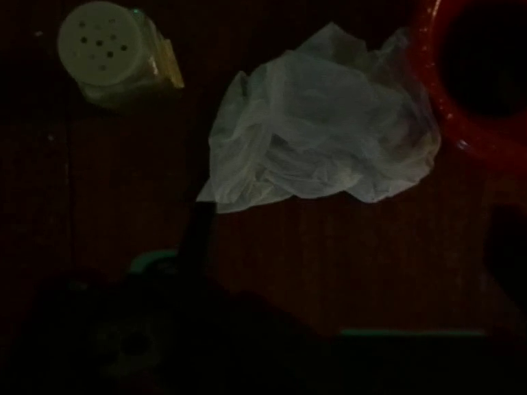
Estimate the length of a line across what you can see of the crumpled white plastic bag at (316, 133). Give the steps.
Actual size ≈ 10.7 cm
Edge pixels: (309, 38), (321, 197)
Apparent size = √((321 - 309)² + (197 - 38)²) = 159 px
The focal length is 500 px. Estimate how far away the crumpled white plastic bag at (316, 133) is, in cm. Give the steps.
Depth = focal length · actual size / apparent size = 500 · 10.7 / 159 = 33.6 cm
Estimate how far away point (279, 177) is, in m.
0.341
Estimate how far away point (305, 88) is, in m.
0.335
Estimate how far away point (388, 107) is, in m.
0.335
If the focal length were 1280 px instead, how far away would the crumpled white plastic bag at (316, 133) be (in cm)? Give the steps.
Depth = focal length · actual size / apparent size = 1280 · 10.7 / 159 = 86.1 cm
